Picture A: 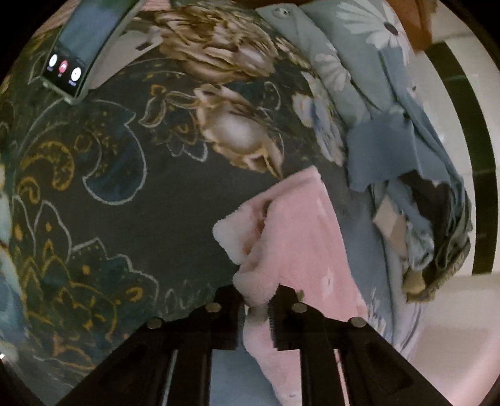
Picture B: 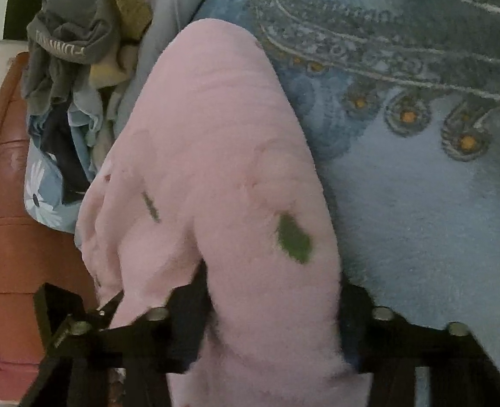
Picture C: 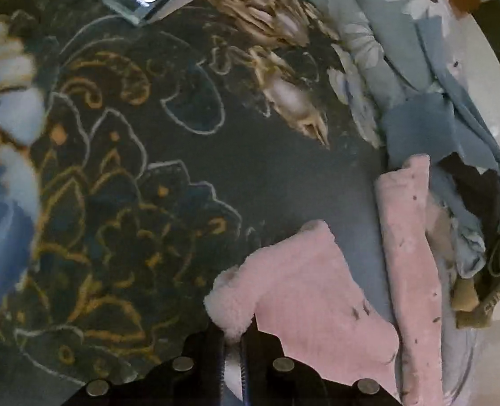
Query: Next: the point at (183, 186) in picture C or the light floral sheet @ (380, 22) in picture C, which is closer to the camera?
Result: the point at (183, 186) in picture C
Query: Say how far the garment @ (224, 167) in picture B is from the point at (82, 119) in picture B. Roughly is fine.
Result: roughly 44 cm
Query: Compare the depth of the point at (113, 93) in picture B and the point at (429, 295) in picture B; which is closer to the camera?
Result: the point at (429, 295) in picture B
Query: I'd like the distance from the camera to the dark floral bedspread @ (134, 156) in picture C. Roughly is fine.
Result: roughly 16 cm
